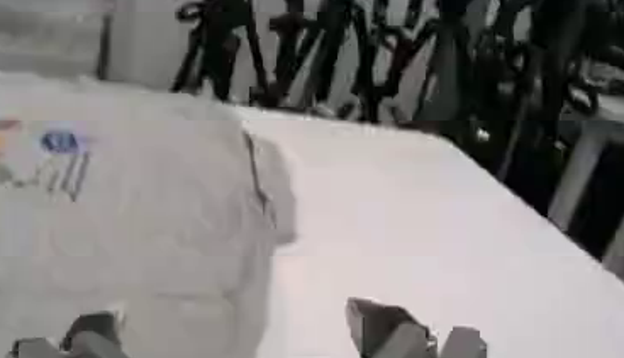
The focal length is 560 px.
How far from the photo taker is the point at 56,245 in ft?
1.026

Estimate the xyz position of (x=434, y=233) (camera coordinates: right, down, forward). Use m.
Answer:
(0.090, 0.041, 0.438)

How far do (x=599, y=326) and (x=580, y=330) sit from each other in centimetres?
1.7

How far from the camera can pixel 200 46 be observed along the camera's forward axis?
116.0 cm

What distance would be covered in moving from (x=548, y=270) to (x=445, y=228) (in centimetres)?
7.6

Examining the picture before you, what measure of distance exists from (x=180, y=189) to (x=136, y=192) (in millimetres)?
34

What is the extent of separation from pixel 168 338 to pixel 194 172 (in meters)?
0.186

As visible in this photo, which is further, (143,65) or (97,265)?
(143,65)

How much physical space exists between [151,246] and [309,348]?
0.386 ft

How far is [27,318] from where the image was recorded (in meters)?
0.252

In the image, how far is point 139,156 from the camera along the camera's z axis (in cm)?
43.8

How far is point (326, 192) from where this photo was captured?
461 millimetres

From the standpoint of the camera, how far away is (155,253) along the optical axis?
1.087 ft

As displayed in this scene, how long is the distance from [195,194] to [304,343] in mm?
156

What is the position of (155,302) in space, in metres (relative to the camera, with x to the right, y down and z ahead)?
(-0.084, 0.066, 0.289)

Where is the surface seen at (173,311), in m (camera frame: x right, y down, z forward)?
(-0.073, 0.070, 0.288)

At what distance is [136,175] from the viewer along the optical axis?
0.408 m

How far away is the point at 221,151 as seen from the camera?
18.93 inches

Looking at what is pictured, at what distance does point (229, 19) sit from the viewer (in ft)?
3.632
